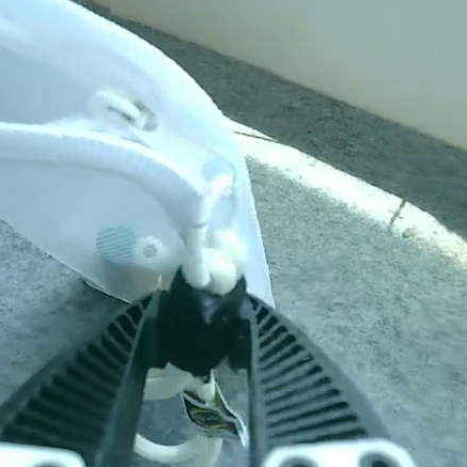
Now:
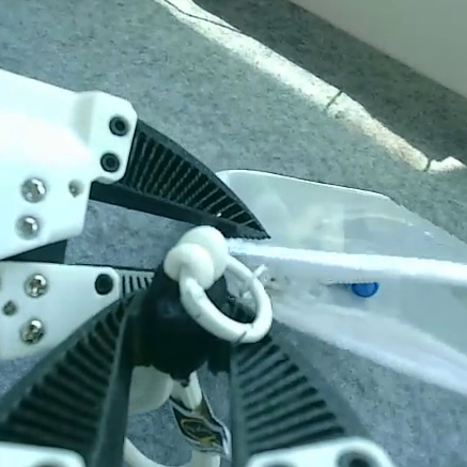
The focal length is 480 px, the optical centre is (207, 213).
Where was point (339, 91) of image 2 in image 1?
[402, 200]
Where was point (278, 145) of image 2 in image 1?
[337, 285]
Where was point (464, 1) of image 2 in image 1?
out of view
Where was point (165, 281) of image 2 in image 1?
on the gripper
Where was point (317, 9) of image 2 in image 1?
[361, 102]
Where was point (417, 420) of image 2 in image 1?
out of view
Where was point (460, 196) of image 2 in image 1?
out of view
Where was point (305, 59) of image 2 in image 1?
[354, 164]
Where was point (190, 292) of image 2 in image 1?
moved
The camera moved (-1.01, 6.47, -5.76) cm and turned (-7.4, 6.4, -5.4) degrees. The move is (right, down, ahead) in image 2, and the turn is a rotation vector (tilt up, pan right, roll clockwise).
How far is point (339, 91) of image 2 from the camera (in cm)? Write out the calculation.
Same point in image 1: (402, 200)
Lens distortion: small
With the camera's turn undone = (402, 200) rotated by (7.4, -6.4, 5.4) degrees = (347, 155)
Shift in y = 155 - 91 = 64 px
Pixels from centre = 155 - 213 = -58 px
Depth = (focal length × move down - pixels from centre × move ahead) / shift = (480 × 6.47 - (-58) × (-5.76)) / 64 = (3105.6 - 334.08) / 64 = 2771.52 / 64 = 43.3 cm
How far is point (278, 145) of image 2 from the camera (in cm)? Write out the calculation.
Same point in image 1: (337, 285)
Lens distortion: small
With the camera's turn undone = (337, 285) rotated by (7.4, -6.4, 5.4) degrees = (276, 231)
Shift in y = 231 - 145 = 86 px
Pixels from centre = 231 - 213 = 18 px
Depth = (focal length × move down - pixels from centre × move ahead) / shift = (480 × 6.47 - 18 × (-5.76)) / 86 = (3105.6 - (-103.68)) / 86 = 3209.28 / 86 = 37.3 cm
